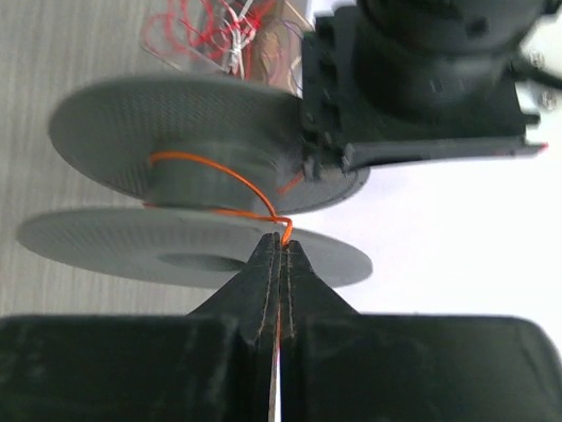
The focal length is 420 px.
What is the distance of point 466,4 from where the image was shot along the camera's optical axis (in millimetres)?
103

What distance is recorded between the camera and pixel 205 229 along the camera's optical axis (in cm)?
17.2

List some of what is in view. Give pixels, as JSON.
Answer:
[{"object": "orange-red cable", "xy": [210, 162]}]

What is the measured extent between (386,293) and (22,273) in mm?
484

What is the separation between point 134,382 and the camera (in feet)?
0.105

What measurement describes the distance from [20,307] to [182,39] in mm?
342

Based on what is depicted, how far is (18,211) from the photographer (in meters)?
0.381

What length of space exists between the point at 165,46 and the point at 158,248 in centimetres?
36.3

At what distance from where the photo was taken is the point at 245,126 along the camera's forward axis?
204 millimetres

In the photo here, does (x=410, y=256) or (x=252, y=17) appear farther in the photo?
(x=410, y=256)

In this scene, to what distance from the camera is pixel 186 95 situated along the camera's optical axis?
18.8 centimetres

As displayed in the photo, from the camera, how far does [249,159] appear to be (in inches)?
8.81

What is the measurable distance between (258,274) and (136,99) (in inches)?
5.02

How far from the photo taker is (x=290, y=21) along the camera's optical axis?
600 mm

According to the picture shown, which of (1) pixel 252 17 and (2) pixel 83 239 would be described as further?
(1) pixel 252 17

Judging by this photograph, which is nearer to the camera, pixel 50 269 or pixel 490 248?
pixel 50 269

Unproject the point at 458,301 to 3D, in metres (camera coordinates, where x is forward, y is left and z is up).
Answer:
(0.588, -0.251, -0.127)

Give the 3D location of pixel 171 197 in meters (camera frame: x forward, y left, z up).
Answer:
(0.223, 0.058, 0.007)
